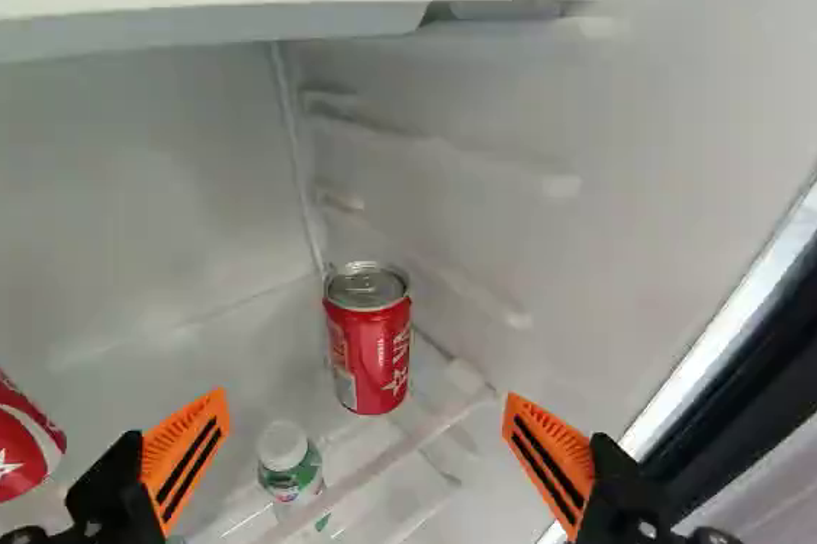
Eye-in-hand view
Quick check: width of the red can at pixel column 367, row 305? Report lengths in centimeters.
5.1 centimeters

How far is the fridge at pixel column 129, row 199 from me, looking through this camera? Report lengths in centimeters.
30.5 centimeters

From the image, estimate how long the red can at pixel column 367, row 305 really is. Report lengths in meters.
0.109 meters

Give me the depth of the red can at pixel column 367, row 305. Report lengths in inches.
7.8 inches

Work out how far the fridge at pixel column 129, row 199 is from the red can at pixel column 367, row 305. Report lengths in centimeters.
25.8 centimeters

